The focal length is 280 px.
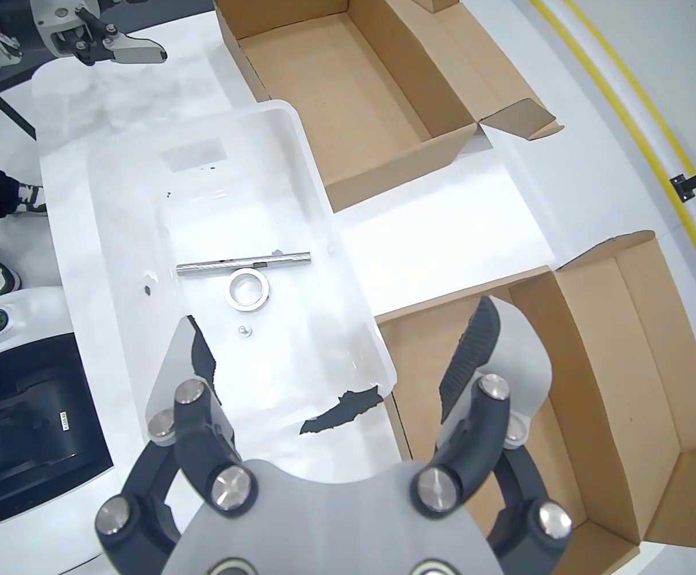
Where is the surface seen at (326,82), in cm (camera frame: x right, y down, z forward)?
(-3.3, -30.4, 41.0)

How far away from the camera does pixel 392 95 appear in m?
0.42

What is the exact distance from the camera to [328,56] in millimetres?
421

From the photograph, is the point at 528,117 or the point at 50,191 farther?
the point at 528,117

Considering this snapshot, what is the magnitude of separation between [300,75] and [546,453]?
0.60 m

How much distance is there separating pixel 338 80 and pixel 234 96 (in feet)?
0.51

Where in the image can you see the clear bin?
(315, 173)

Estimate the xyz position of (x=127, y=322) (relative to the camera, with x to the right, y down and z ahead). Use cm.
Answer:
(-17.8, 3.0, 22.0)

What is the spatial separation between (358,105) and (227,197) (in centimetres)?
23.7

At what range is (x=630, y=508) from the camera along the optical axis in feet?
0.86

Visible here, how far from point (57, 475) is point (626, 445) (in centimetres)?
90.9

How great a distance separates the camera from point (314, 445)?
296 mm

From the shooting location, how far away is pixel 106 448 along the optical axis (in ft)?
1.75

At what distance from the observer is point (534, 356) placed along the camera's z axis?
0.08 meters

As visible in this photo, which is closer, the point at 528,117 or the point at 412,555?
the point at 412,555

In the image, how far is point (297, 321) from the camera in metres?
0.32

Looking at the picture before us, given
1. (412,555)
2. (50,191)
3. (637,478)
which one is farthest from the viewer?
(50,191)

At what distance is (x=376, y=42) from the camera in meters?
0.41
